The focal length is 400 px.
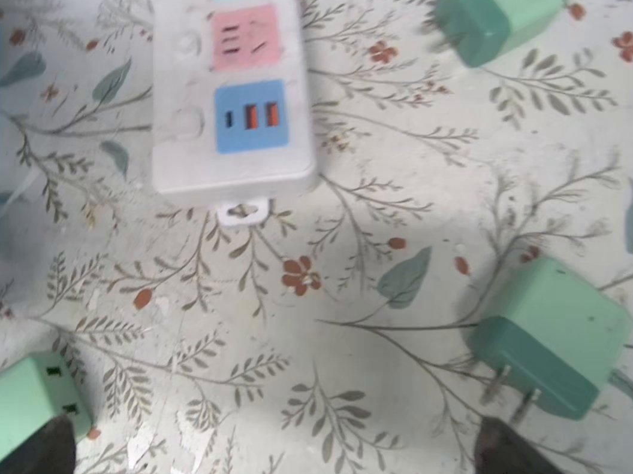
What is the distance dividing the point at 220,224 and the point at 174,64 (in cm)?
7.9

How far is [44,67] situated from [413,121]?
22.3 cm

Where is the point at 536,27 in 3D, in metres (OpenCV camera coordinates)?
(0.111, -0.101, 0.212)

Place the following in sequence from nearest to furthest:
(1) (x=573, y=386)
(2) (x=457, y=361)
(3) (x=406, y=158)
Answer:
(1) (x=573, y=386), (2) (x=457, y=361), (3) (x=406, y=158)

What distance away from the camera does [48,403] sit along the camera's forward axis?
0.537 ft

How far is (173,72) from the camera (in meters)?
0.191

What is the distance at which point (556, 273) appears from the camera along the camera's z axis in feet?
0.575

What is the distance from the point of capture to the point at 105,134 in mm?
217

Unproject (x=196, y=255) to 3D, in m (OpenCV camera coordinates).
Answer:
(-0.062, 0.008, 0.202)

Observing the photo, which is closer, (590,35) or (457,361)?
(457,361)

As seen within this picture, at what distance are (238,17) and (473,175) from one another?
14.2 cm

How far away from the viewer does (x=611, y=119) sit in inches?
8.54

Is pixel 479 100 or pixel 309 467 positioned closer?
pixel 309 467

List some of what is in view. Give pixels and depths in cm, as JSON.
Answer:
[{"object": "white power strip", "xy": [232, 46], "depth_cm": 19.5}]

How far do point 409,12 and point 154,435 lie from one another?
249 millimetres

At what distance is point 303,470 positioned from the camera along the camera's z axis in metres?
0.182

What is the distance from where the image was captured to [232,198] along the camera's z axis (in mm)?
194

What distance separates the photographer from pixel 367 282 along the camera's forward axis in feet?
0.654
